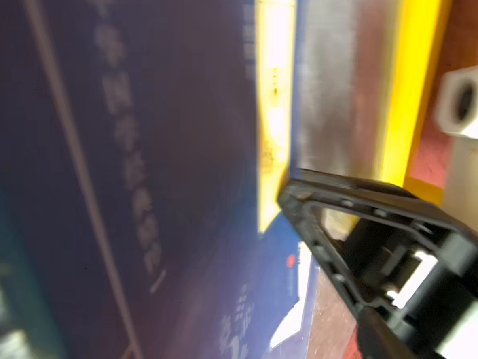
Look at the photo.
my fingertips and the yellow label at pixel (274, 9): how far apart? Around 0.117 m.
